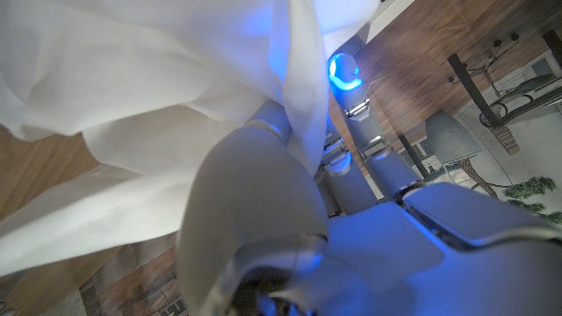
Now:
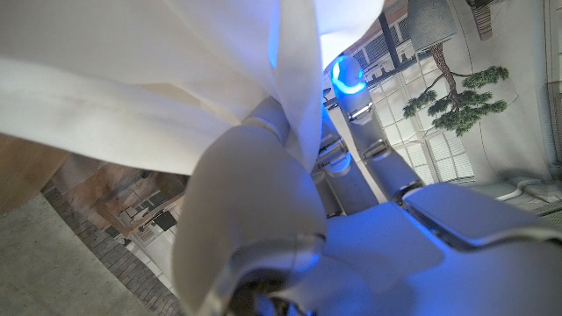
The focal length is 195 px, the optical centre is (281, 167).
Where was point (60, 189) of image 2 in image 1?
[96, 287]
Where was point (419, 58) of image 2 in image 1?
[447, 170]
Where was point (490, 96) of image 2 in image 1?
[542, 206]
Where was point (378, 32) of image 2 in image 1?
[400, 149]
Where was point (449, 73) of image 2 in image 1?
[484, 183]
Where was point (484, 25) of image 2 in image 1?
[508, 141]
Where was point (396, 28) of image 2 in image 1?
[418, 146]
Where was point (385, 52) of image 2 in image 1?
[411, 164]
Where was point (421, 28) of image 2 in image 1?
[443, 146]
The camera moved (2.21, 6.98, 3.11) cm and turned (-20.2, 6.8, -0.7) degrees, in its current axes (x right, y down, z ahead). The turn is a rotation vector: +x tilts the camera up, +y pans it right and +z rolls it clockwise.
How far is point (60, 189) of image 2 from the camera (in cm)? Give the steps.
In image 1: (96, 287)
Lens distortion: small, but non-square pixels can throw off triangulation
Depth ≈ 71.5 cm
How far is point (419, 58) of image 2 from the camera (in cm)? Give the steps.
In image 1: (447, 170)
Lens distortion: small, but non-square pixels can throw off triangulation
Depth ≈ 42.9 cm
